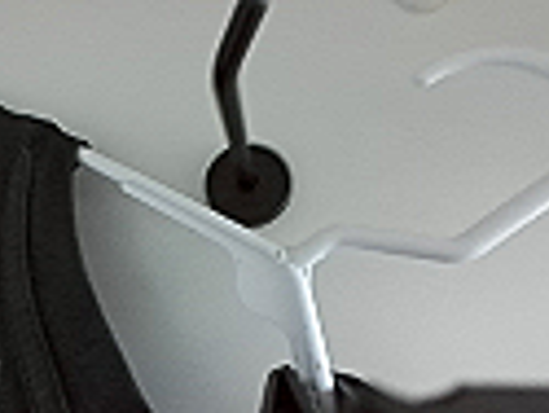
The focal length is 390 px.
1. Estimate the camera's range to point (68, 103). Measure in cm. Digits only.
21.1
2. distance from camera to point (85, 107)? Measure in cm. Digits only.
21.0
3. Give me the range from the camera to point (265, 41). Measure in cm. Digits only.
20.8
